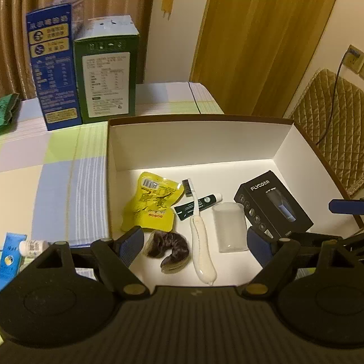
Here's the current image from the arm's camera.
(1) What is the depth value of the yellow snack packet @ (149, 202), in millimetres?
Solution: about 309 millimetres
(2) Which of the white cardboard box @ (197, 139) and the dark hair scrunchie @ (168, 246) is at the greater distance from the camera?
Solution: the white cardboard box
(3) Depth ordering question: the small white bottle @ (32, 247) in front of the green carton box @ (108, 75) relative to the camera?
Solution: yes
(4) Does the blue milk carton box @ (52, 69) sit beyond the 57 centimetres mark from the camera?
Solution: no
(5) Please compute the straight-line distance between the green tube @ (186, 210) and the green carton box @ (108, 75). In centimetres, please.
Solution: about 29.9 centimetres
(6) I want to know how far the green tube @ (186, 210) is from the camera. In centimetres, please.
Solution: about 32.8 centimetres
